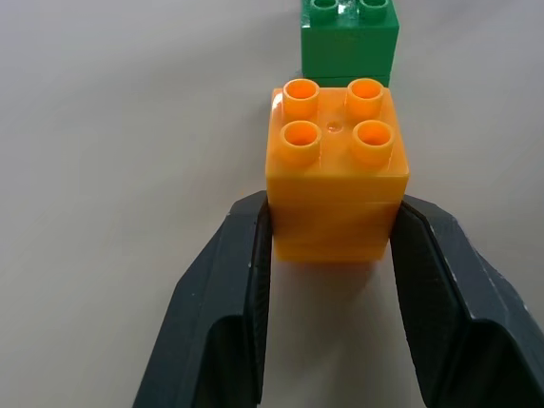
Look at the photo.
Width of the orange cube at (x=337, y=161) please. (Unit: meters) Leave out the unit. 0.031
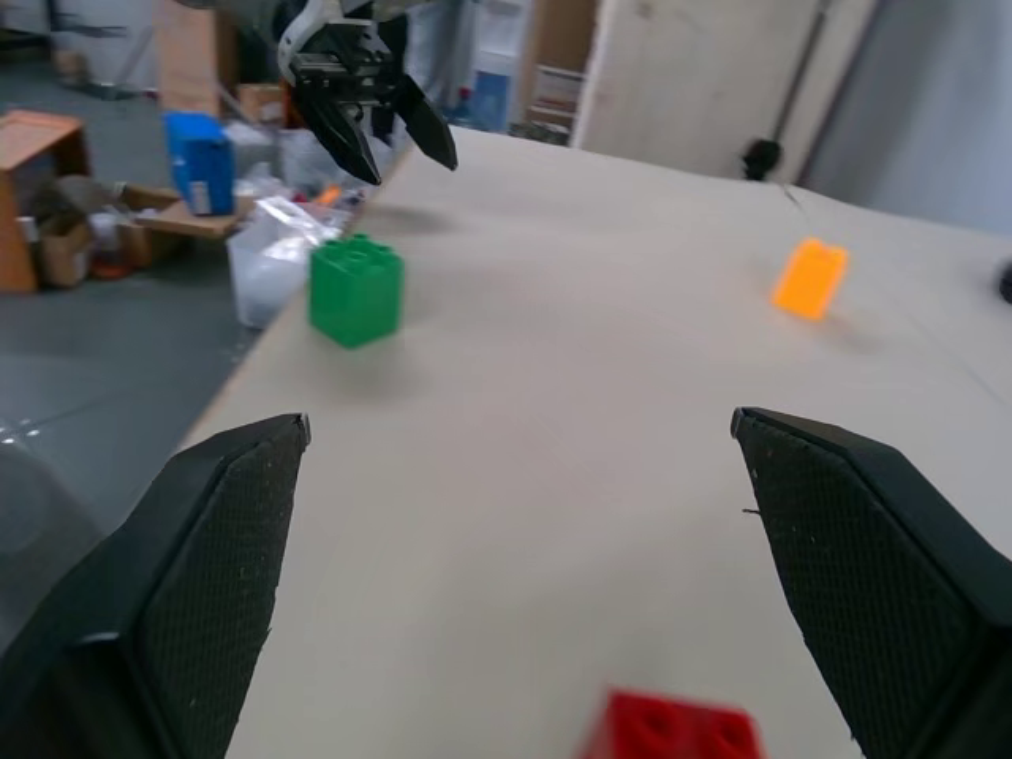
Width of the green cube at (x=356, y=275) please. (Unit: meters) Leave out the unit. 0.042
